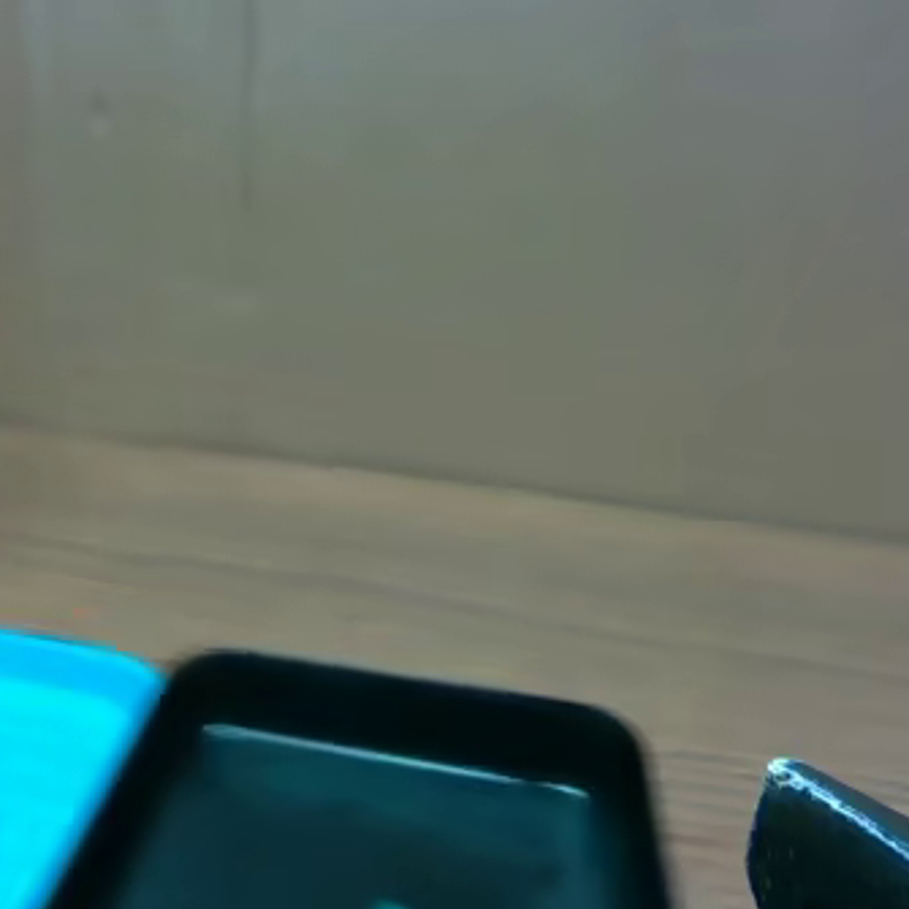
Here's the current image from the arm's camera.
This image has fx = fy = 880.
Operator: gripper has to go right for the black tray near x=389, y=788?
Robot: Yes.
Operator: Tell me how much farther the gripper must advance to line up with the black tray near x=389, y=788. In meters, please.
Robot: About 0.199 m, forward only.
